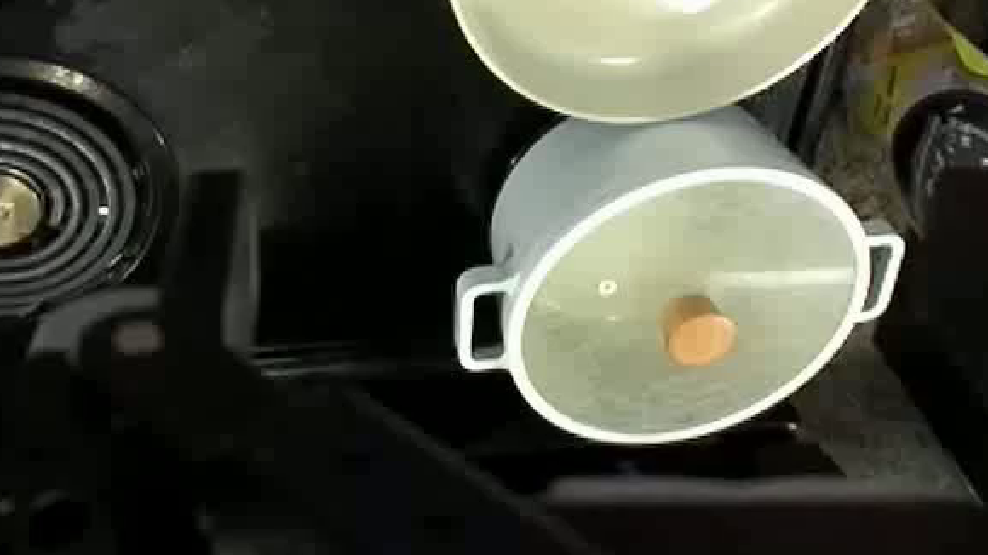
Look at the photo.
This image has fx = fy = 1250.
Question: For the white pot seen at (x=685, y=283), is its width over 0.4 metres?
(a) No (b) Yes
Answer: (a) No

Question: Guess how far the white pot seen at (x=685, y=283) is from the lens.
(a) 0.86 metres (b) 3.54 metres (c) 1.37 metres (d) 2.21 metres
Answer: (a) 0.86 metres

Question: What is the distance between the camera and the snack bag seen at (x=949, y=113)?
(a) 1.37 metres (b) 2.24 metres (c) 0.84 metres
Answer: (c) 0.84 metres

